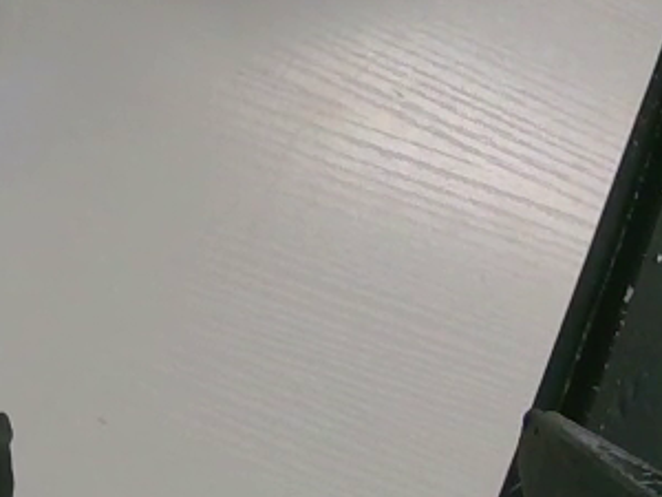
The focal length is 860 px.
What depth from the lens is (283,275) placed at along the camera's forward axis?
356 mm

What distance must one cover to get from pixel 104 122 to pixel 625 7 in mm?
228

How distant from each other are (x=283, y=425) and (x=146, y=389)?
2.28 inches

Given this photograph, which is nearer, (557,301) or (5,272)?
(5,272)

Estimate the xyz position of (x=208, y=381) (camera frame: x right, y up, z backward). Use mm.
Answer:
(-50, -54, -347)

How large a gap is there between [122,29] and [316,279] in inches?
5.04

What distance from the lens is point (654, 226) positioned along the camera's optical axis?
38.4cm

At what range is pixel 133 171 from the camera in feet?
1.145

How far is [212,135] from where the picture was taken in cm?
35.5

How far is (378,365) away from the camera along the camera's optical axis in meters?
0.359

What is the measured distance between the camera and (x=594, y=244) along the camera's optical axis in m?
0.382

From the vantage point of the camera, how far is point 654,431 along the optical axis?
374 mm

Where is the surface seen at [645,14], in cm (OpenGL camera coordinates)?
(13.6, 10.0, -39.2)

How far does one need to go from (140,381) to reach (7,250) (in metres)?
0.074

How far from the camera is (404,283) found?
364 mm

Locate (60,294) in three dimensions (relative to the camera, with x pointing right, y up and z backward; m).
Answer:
(-0.109, -0.019, -0.340)

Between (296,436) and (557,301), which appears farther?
(557,301)

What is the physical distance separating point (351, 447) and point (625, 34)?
0.214 m

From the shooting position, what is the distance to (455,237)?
370 millimetres

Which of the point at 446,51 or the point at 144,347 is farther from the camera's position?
the point at 446,51

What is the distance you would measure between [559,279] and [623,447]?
0.077 metres
